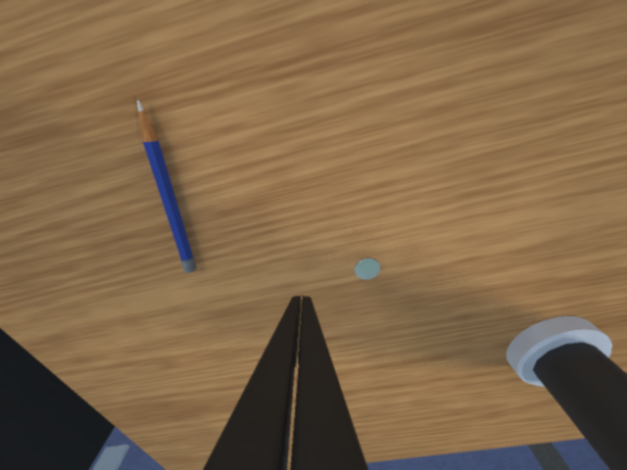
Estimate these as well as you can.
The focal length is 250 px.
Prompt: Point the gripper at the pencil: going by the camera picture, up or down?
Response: up

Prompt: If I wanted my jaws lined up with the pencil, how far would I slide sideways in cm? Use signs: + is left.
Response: 10.1

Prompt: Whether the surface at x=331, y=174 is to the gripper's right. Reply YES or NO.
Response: YES.

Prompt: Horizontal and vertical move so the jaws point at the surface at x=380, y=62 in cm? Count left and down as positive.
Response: (-4.8, -12.8)

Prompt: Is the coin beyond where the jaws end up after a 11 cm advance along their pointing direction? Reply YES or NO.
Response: NO.

